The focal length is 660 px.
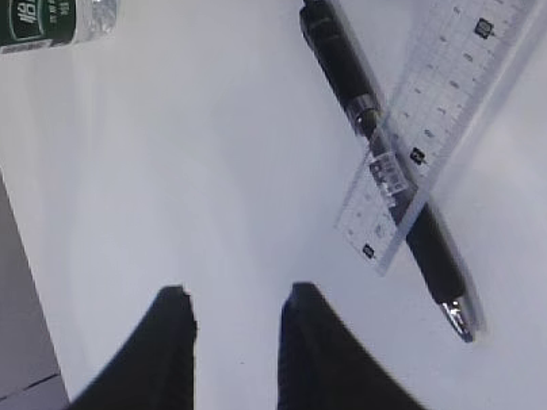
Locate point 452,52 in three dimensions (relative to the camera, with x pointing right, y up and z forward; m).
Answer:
(0.056, 0.048, 0.209)

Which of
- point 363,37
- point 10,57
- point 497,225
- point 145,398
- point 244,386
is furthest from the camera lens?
point 10,57

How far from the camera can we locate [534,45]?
201mm

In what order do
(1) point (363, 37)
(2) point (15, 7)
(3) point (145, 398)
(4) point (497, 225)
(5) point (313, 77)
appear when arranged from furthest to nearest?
(2) point (15, 7), (5) point (313, 77), (1) point (363, 37), (4) point (497, 225), (3) point (145, 398)

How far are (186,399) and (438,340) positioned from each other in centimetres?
18.2

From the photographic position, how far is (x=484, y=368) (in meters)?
0.26

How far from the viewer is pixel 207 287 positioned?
1.385ft

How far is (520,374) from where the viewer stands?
0.797 ft

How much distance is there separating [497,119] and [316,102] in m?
0.09

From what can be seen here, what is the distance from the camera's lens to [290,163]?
313 mm

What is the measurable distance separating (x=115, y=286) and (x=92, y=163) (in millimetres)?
108

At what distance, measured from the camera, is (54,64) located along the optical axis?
0.53m

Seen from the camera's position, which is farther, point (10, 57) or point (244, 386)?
point (10, 57)

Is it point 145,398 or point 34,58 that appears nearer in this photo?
point 145,398

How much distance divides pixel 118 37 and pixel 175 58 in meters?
0.07

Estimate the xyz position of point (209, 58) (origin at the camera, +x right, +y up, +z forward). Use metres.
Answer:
(-0.034, 0.077, 0.343)

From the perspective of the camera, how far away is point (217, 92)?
0.35m

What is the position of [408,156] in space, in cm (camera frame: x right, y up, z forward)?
(4.8, 1.7, 23.8)

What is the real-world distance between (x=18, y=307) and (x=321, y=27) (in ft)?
3.54

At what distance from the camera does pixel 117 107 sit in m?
0.45

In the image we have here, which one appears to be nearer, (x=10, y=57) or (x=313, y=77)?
(x=313, y=77)

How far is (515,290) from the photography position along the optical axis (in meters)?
0.23

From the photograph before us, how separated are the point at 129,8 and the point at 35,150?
289 millimetres
